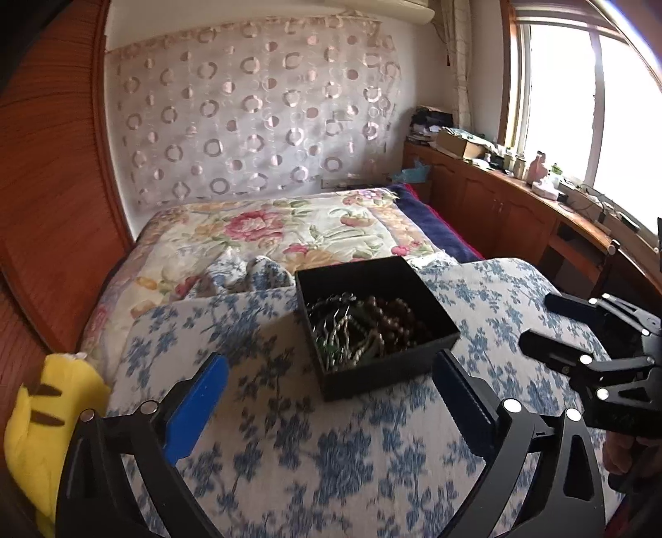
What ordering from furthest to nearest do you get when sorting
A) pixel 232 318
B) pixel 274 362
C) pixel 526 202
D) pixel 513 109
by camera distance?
pixel 513 109 → pixel 526 202 → pixel 232 318 → pixel 274 362

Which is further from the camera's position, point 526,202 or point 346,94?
point 346,94

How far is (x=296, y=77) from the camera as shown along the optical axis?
1.437 m

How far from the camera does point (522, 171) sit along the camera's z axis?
3.920 feet

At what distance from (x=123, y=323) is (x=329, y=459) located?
0.672 meters

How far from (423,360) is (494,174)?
4.981 ft

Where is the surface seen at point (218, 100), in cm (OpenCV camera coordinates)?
(-82.6, -133.3, 138.5)

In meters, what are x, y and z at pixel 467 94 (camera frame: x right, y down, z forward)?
(1.121, -1.532, 1.427)

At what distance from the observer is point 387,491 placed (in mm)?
147

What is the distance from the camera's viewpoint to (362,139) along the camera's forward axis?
6.117ft

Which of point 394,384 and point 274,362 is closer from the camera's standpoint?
point 394,384

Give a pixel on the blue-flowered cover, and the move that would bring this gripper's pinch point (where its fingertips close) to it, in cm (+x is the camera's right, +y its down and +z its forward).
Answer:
(331, 455), offset (0.1, 10.8, 4.3)

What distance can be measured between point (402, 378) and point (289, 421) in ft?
0.366

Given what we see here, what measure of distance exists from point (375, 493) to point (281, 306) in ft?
0.766

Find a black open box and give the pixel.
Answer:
(418, 286)

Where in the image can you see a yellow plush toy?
[37,418]

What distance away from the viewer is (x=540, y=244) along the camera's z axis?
0.991 meters

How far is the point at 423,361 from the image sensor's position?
212 millimetres

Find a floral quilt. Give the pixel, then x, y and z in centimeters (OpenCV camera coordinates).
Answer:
(290, 232), at (-16.8, -20.6, 104.3)

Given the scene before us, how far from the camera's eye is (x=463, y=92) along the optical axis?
1.415 meters

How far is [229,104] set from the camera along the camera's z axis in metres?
1.434
